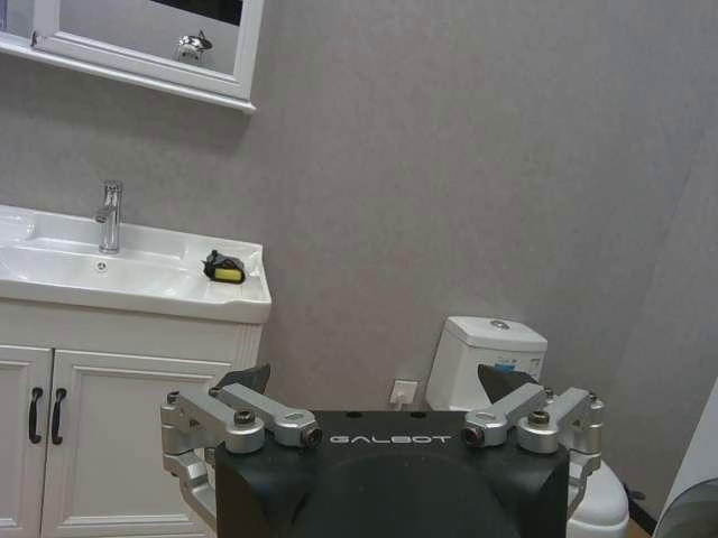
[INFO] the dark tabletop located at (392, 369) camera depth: dark tabletop not found
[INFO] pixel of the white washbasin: (136, 294)
